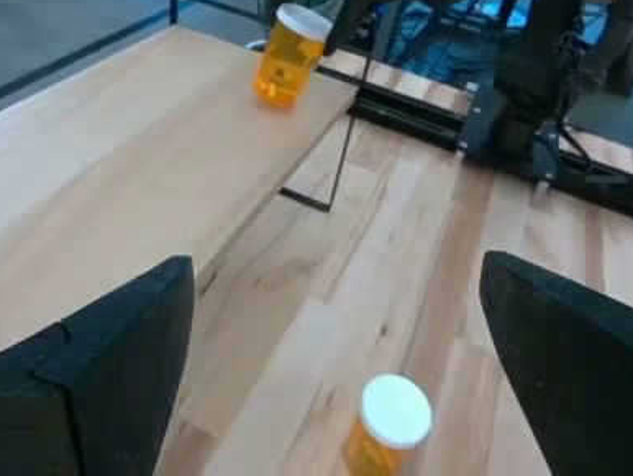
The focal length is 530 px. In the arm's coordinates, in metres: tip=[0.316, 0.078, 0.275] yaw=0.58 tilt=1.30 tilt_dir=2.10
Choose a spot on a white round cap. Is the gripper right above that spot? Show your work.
White round cap: at (300, 18)
Where the gripper would land: below the image
Offset right in the image ≈ 0.006 m
Offset up in the image ≈ 0.302 m
Image right, in the arm's axes = (cos(yaw), sin(yaw)) = (cos(0.58), sin(0.58)) = (0.836, 0.548)
Image up, in the arm's axes = (-sin(yaw), cos(yaw)) = (-0.548, 0.836)
Move = offset right * image right + offset up * image up = 0.006 * (0.836, 0.548) + 0.302 * (-0.548, 0.836) = (-0.160, 0.256) m
Target = tip + move = (0.316, 0.078) + (-0.160, 0.256) = (0.156, 0.334) m
Distance to move = sqrt((-0.160)^2 + 0.256^2) = 0.302 m
Lined up (within 0.02 m)? 0.302 >= 0.02, so no
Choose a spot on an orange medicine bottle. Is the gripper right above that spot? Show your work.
Orange medicine bottle: at (394, 421)
Where the gripper would land: below the image
Offset right in the image ≈ 0.091 m
Offset up in the image ≈ 0.098 m
Image right, in the arm's axes = (cos(yaw), sin(yaw)) = (cos(0.58), sin(0.58)) = (0.836, 0.548)
Image up, in the arm's axes = (-sin(yaw), cos(yaw)) = (-0.548, 0.836)
Move = offset right * image right + offset up * image up = 0.091 * (0.836, 0.548) + 0.098 * (-0.548, 0.836) = (0.022, 0.132) m
Target = tip + move = (0.316, 0.078) + (0.022, 0.132) = (0.338, 0.210) m
Distance to move = sqrt(0.022^2 + 0.132^2) = 0.134 m
Lined up (within 0.02 m)? 0.134 >= 0.02, so no
